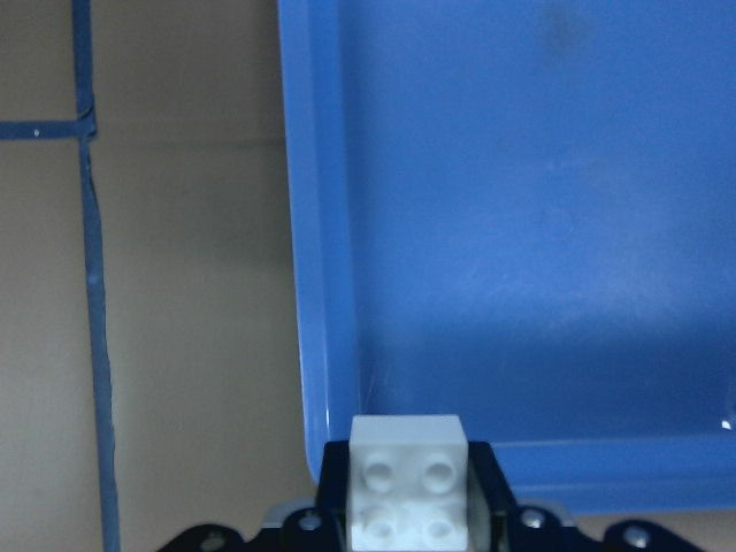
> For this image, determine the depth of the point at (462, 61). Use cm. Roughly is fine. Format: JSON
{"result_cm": 26}
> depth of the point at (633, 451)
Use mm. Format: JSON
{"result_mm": 265}
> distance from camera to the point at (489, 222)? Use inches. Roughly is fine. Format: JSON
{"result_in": 10}
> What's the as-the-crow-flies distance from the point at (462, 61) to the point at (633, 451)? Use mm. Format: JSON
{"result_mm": 209}
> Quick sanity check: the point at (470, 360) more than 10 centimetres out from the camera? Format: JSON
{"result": true}
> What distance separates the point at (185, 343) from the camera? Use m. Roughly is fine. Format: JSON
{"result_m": 0.28}
